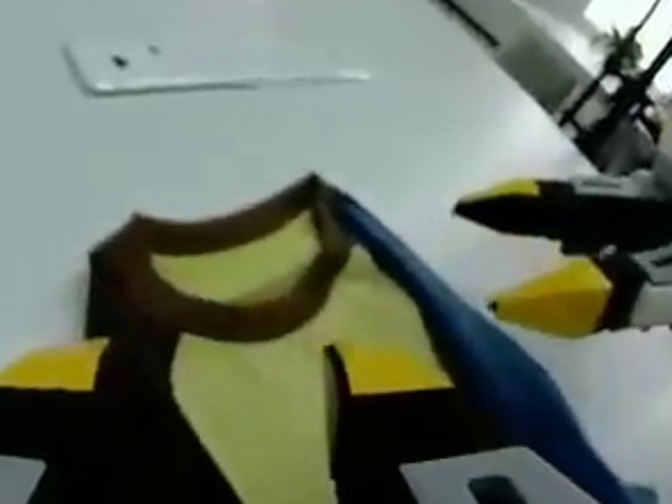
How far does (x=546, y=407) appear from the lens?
0.274 metres

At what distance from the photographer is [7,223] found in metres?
0.172

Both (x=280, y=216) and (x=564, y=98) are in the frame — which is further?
(x=564, y=98)

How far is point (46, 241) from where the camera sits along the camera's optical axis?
0.593 ft

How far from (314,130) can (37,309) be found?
0.772 ft

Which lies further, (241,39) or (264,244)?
(241,39)

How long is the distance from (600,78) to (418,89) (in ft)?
4.900

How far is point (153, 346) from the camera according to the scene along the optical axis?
0.587 ft

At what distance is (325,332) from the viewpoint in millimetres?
235

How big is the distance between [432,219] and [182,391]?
0.237m

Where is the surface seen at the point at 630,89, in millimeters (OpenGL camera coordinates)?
(622, 275, -814)

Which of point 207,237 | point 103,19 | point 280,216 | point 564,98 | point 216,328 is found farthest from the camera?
point 564,98

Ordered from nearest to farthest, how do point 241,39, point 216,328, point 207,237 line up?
1. point 216,328
2. point 207,237
3. point 241,39

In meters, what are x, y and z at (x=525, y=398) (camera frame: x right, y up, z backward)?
(0.116, -0.091, -0.266)

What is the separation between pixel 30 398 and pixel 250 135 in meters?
0.250

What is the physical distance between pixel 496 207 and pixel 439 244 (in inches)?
4.29

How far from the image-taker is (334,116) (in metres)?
0.371

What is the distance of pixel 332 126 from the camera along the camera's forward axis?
14.17 inches

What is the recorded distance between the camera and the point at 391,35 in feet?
1.885

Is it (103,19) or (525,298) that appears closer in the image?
(525,298)

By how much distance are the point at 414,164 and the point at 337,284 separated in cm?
17.4

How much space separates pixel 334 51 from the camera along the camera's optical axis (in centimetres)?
44.6

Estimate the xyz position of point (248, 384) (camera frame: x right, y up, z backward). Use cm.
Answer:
(-3.4, -5.7, -19.6)
